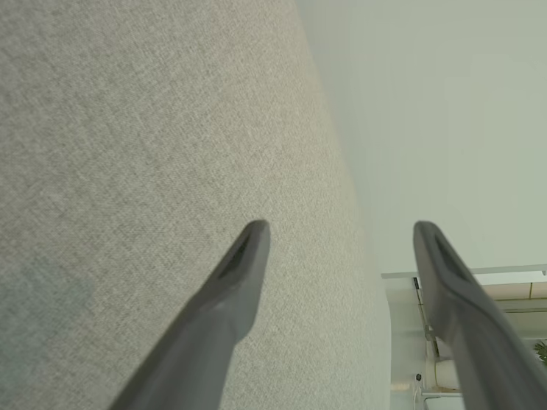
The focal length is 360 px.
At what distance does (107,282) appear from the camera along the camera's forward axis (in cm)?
13.9

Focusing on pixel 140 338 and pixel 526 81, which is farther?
pixel 526 81

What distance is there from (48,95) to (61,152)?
18mm

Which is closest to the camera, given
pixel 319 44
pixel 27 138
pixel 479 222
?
pixel 27 138

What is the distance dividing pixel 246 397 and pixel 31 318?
12.3 cm

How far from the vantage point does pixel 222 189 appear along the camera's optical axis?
0.191m

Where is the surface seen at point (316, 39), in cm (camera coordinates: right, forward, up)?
(7.8, 65.2, 29.9)

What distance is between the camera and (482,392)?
0.189 feet

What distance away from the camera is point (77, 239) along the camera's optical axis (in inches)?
5.13

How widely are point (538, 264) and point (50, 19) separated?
1.008 meters

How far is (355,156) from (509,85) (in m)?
0.321

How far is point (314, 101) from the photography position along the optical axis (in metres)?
0.342

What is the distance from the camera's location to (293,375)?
242mm

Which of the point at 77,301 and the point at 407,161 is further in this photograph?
the point at 407,161

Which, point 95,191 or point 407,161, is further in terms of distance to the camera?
point 407,161

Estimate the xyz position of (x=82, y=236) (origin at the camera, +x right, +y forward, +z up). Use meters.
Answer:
(-0.064, 0.132, -0.011)

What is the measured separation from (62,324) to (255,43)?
0.625 ft

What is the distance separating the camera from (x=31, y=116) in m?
0.120

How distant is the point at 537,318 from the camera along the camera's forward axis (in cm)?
301.6

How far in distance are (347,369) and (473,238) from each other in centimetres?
63.5

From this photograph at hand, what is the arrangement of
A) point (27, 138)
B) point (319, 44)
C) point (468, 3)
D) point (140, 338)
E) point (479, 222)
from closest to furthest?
point (27, 138) → point (140, 338) → point (468, 3) → point (319, 44) → point (479, 222)

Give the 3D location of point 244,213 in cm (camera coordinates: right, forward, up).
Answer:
(-1.5, 20.5, -0.5)

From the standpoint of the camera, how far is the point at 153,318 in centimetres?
15.4
